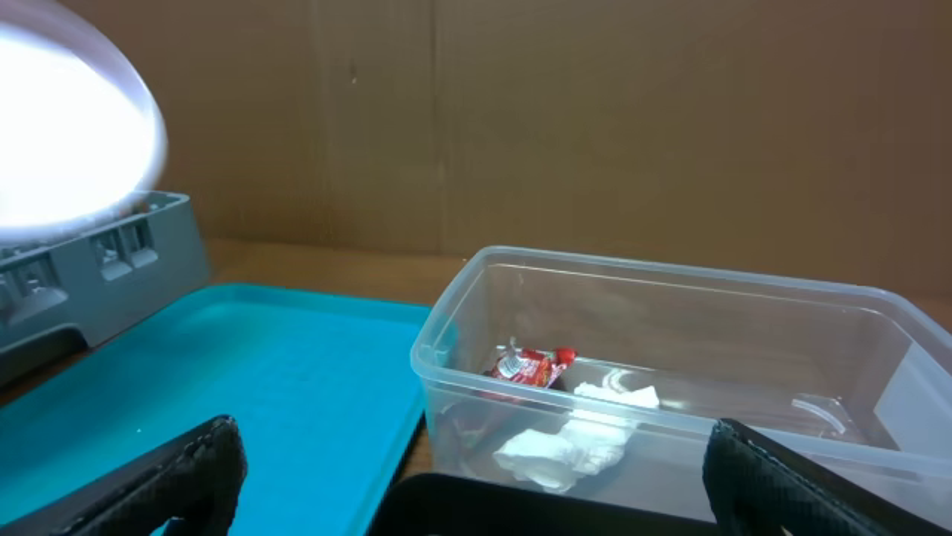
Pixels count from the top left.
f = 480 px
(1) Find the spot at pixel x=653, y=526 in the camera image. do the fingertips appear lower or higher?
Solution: higher
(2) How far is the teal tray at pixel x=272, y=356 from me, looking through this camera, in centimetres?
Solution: 43.4
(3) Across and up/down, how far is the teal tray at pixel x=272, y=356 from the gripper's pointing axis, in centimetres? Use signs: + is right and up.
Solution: [-18.1, -18.4]
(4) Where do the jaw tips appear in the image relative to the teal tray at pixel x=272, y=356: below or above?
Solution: below
